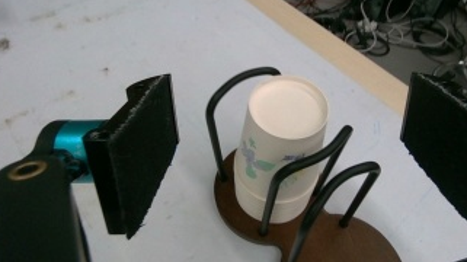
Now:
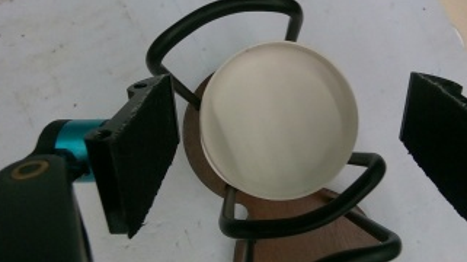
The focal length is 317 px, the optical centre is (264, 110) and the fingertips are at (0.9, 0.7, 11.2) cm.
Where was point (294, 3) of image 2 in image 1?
[275, 69]
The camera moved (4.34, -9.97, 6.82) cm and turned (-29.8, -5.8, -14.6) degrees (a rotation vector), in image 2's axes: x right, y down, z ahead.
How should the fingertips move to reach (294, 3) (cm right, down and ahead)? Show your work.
Same point in image 1: (275, 69)
Lens distortion: small
With the camera's turn undone = (275, 69) rotated by (29.8, 5.8, 14.6) degrees = (352, -119)
Parallax in y = -119 - 3 = -122 px
Pixels from centre = -119 - 110 = -229 px
Depth = (focal length * move down - pixels from centre * move ahead) / parallax = (317 * (-9.97) - (-229) * 6.82) / (-122) = (-3160.49 - (-1561.78)) / (-122) = -1598.71 / (-122) = 13.1 cm
Right of the camera = (x - centre x) * depth / focal length = (294 - 264) * 13.1 / 317 = 1.2 cm
Down from the camera = (y - centre y) * depth / focal length = (3 - 110) * 13.1 / 317 = -4.4 cm
Offset = (right, down, depth) - fingertips = (1.2, -4.4, 13.1) - (0.9, 0.7, 11.2) = (0.3, -5.1, 1.9) cm
Between the fingers? no
